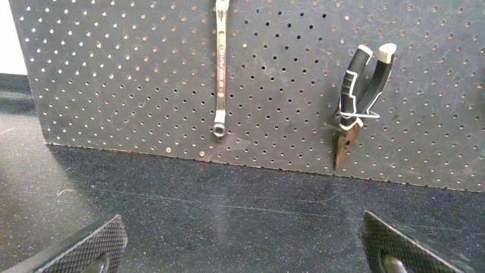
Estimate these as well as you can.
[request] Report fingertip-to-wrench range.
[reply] 251 mm
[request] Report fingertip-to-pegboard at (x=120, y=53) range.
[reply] 318 mm
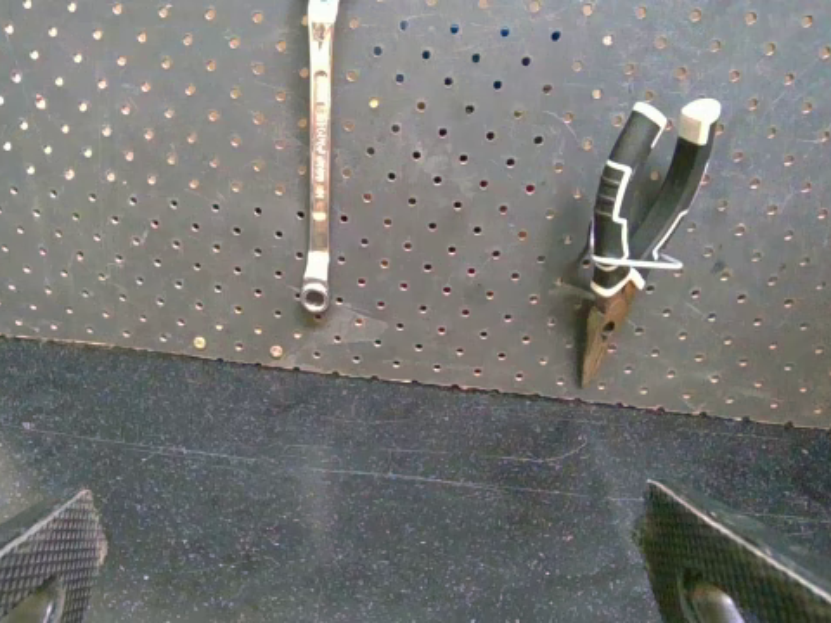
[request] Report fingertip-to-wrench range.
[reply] 250 mm
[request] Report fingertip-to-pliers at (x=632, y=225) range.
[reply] 262 mm
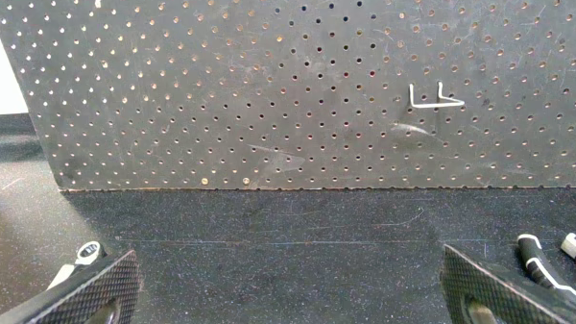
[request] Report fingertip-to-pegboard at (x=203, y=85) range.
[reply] 276 mm
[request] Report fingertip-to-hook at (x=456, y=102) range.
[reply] 287 mm
